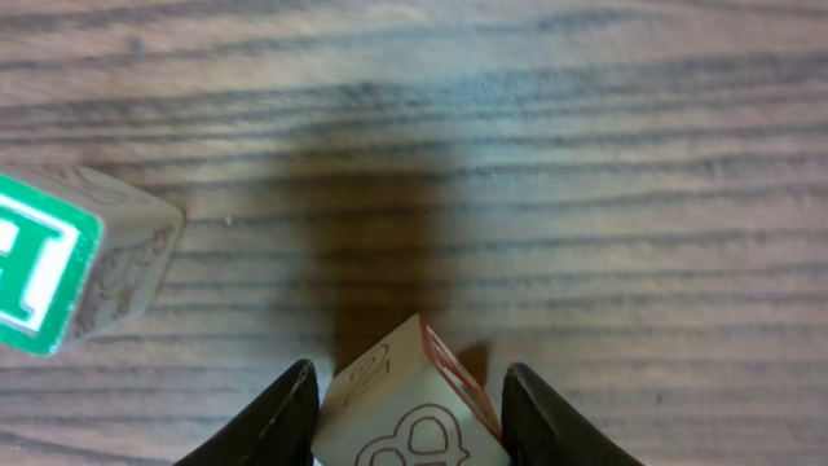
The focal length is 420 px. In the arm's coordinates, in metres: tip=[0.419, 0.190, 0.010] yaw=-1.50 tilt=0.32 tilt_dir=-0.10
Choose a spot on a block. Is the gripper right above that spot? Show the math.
Block: pixel (91, 233)
Spot straight below the gripper: (409, 385)
Offset right in the picture ≈ -0.060 m
Offset up in the picture ≈ 0.036 m
Picture right, in the arm's axes = (cos(yaw), sin(yaw)) = (cos(-1.50), sin(-1.50)) = (0.071, -0.997)
Picture up, in the arm's axes = (-sin(yaw), cos(yaw)) = (0.997, 0.071)
Move = offset right · picture right + offset up · picture up = -0.060 · (0.071, -0.997) + 0.036 · (0.997, 0.071) = (0.032, 0.062) m
Target = tip + move = (0.419, 0.190) + (0.032, 0.062) = (0.451, 0.252) m
Length of the move = √(0.032² + 0.062²) = 0.070 m
Lined up (within 0.02 m)? 0.070 ≥ 0.02, so no
